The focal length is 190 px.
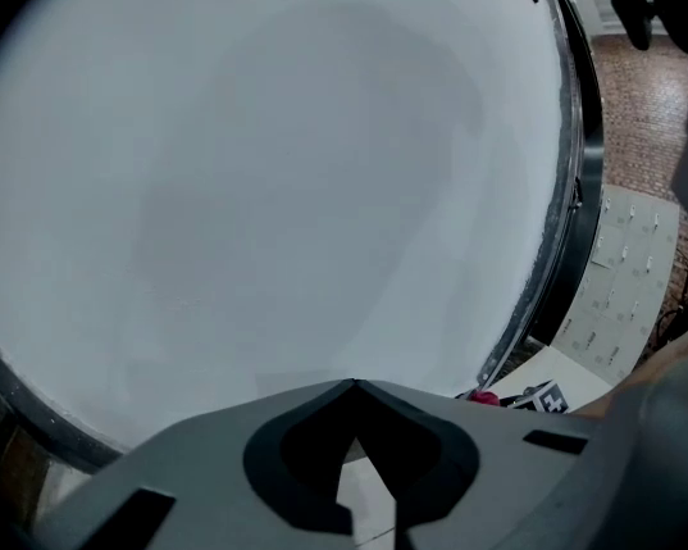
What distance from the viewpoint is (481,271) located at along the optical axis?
237 millimetres

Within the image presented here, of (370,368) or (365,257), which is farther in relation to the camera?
(370,368)

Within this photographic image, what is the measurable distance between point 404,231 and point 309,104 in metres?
0.126

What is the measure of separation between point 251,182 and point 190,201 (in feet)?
0.139

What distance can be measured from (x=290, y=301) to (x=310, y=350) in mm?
56

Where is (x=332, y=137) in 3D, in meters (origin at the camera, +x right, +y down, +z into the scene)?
(-0.009, -0.097, 0.121)

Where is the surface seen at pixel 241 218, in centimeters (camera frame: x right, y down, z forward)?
(-6.9, -3.8, 12.0)

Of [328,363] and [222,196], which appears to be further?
[328,363]

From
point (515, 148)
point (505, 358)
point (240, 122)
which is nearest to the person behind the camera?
point (240, 122)

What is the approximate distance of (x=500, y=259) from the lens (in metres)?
0.250

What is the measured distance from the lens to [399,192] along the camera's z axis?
154 millimetres

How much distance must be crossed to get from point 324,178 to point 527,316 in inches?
19.41

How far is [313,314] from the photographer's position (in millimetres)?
164

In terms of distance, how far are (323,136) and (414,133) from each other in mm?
80

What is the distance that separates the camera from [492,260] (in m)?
0.242

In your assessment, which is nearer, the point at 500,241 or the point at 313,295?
the point at 313,295

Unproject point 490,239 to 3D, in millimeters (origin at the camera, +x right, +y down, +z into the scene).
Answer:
(200, -51, 223)

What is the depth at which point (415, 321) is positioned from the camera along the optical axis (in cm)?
21.7

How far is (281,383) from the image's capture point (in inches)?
6.91

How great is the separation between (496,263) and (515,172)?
5.61 inches

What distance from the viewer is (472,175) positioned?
0.574ft

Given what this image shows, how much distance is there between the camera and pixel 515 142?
18.4 cm

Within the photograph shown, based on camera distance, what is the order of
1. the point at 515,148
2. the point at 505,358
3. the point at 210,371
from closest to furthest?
the point at 210,371, the point at 515,148, the point at 505,358
